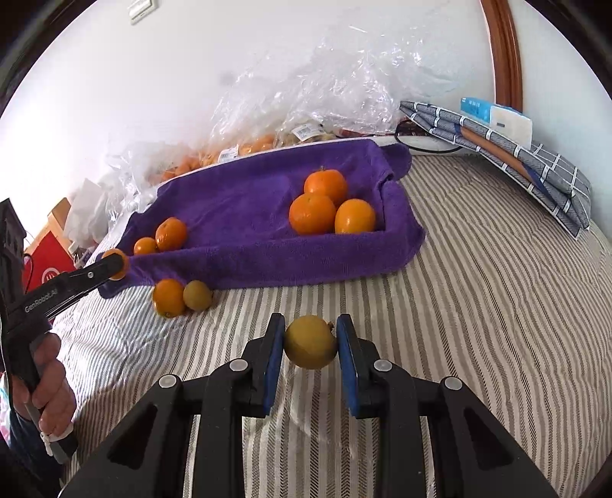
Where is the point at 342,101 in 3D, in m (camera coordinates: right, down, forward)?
(0.054, -0.266, 0.327)

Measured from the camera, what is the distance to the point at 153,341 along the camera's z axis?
16.4 cm

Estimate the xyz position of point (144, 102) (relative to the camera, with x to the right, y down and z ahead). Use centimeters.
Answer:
(-41.7, -39.6, 37.8)

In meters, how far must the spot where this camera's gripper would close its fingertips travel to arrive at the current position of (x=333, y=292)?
0.044

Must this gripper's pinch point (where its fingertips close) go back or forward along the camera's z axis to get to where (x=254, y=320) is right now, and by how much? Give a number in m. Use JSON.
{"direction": "forward", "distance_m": 0.034}

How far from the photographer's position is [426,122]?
0.282 m

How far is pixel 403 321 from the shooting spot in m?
0.139

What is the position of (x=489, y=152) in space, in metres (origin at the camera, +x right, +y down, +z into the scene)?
(0.225, -0.136, 0.209)

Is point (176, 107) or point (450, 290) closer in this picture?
point (450, 290)

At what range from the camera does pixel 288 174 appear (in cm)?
30.5

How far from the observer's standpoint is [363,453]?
8.7 cm

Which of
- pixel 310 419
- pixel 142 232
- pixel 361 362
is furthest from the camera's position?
pixel 142 232

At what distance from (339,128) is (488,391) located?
0.400m

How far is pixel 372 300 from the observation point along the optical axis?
0.509 feet

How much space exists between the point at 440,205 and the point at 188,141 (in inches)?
21.25

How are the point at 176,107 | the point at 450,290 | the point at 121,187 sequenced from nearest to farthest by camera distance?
the point at 450,290, the point at 121,187, the point at 176,107

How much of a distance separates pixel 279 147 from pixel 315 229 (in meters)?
0.256

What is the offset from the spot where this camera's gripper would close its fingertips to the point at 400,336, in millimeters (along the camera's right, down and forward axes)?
(54, 10, 3)

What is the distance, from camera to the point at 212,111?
16.24 inches

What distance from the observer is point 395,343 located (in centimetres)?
13.0

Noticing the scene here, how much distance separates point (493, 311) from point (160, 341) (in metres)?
0.260

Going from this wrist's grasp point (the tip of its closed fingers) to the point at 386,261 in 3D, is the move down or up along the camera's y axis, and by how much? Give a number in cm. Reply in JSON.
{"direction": "up", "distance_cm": 3.6}

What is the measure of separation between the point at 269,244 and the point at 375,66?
30.1 cm

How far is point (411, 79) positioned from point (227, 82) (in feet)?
1.224

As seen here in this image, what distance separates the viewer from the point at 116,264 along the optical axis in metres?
0.160

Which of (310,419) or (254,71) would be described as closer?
(310,419)

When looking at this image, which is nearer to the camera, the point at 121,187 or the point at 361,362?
the point at 361,362
